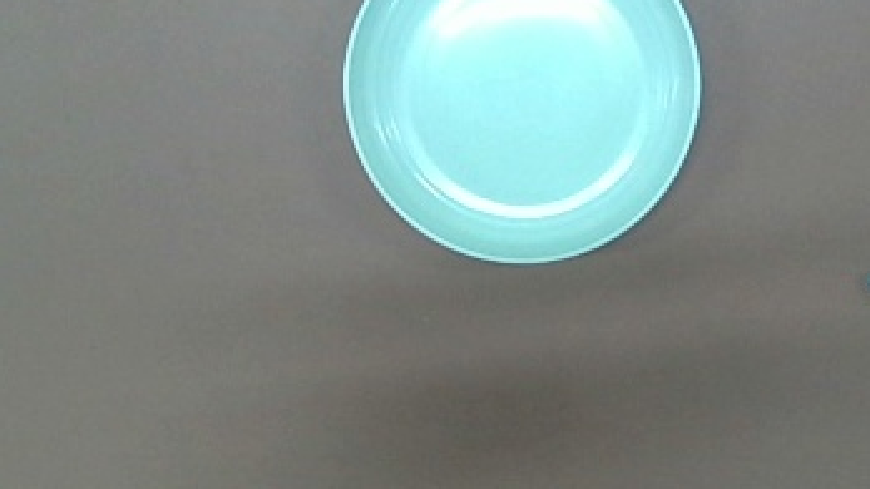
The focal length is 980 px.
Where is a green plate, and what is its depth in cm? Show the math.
Position in the image: (522, 53)
Edges: (344, 85), (698, 85)
Apparent size = 698 − 344 = 354 px
Actual size ≈ 19.6 cm
Depth = focal length × actual size / apparent size = 980 × 19.6 / 354 = 54.3 cm
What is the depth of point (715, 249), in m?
0.567
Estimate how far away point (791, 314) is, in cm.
57.1
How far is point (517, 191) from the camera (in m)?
0.559
